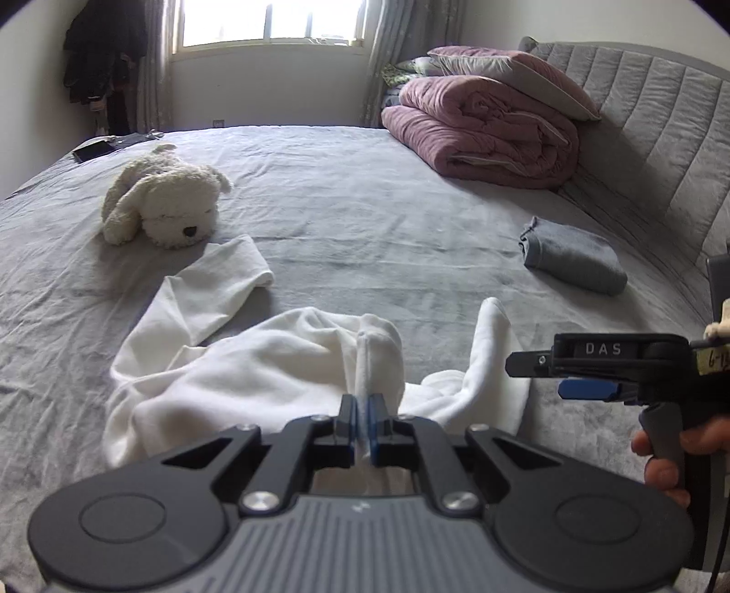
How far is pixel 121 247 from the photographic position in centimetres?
42.6

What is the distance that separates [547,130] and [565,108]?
0.379ft

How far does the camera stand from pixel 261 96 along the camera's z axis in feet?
6.444

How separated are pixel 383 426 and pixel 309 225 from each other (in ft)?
1.536

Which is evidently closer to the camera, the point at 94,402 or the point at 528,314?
the point at 94,402

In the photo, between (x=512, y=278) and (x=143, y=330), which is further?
(x=512, y=278)

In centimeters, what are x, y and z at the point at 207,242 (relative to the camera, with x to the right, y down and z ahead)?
(-22.7, -11.7, 46.3)

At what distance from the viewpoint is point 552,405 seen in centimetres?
29.5

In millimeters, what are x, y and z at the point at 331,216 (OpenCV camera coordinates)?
(-48, -178, 562)

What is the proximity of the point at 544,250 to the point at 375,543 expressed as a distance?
543 millimetres

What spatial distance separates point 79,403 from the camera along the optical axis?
0.228 meters

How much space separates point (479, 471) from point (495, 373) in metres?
0.219

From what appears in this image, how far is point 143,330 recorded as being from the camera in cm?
27.1

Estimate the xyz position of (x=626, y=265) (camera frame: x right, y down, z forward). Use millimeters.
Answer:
(592, -125, 580)

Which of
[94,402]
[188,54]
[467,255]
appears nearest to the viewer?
[94,402]

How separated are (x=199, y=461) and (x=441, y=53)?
4.955 feet

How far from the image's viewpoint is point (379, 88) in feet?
6.144

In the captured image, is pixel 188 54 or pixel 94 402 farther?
pixel 188 54

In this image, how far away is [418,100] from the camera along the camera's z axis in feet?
3.115

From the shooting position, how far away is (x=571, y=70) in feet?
2.790

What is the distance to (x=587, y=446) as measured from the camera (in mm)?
257

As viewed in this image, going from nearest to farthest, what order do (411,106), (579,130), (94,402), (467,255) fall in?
(94,402) → (467,255) → (579,130) → (411,106)

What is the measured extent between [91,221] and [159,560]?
0.710 metres
